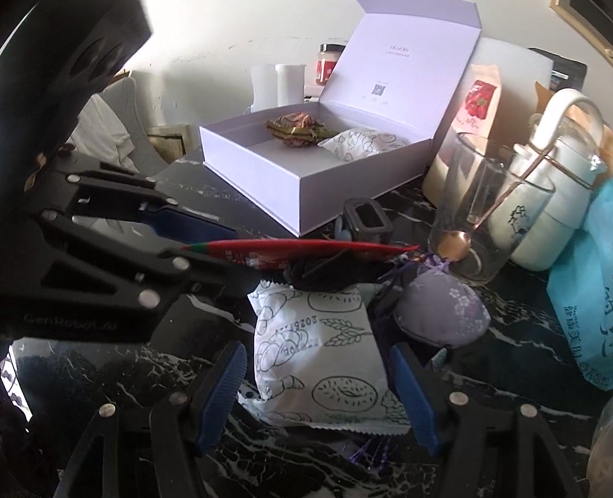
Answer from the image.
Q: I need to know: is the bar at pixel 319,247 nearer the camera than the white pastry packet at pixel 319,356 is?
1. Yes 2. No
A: 2.
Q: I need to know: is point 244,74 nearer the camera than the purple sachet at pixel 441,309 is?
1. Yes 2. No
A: 2.
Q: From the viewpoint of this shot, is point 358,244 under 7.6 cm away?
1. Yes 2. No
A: 2.
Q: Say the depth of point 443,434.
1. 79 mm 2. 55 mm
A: 2.
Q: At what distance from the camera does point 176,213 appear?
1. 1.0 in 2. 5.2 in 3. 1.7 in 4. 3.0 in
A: 2.
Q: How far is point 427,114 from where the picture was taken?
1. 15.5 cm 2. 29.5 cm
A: 2.
